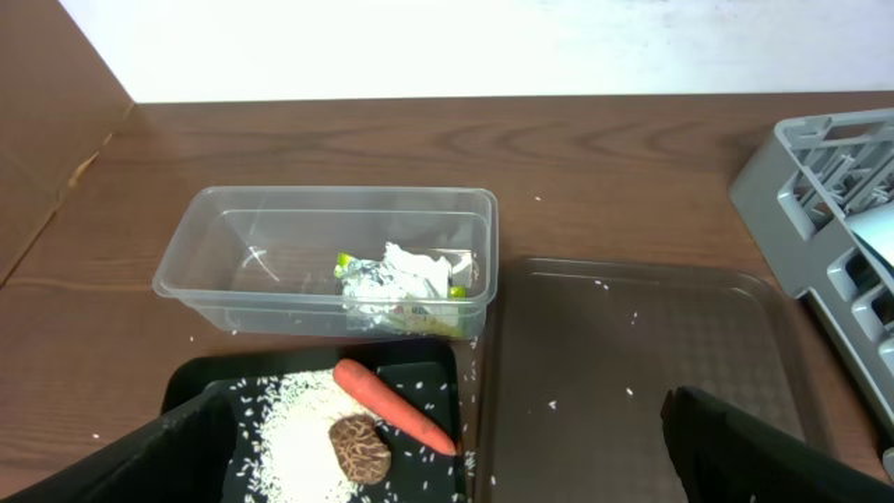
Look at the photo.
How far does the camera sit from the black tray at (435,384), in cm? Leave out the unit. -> 44.3
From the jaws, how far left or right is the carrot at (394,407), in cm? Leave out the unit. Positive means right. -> -5.1
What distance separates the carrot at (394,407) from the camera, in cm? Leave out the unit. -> 41.4
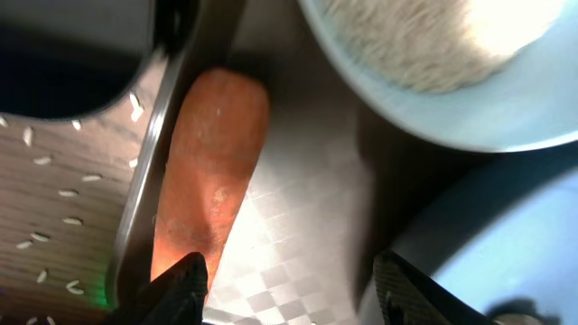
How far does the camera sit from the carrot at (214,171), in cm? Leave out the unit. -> 9.2
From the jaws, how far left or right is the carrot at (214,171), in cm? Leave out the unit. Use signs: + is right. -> -2.3
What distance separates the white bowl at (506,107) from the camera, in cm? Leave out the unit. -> 9.0
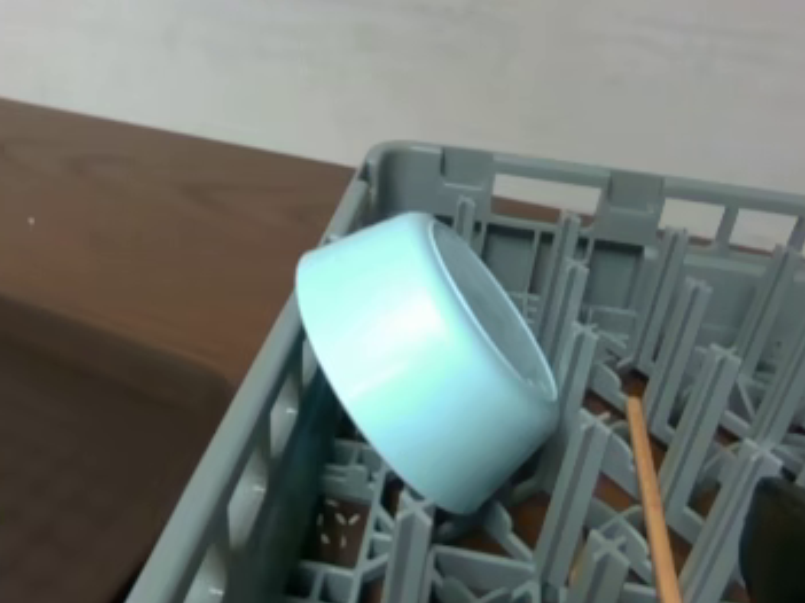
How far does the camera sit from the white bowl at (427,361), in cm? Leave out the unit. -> 23.9
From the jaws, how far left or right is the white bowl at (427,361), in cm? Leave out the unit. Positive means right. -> 1.9
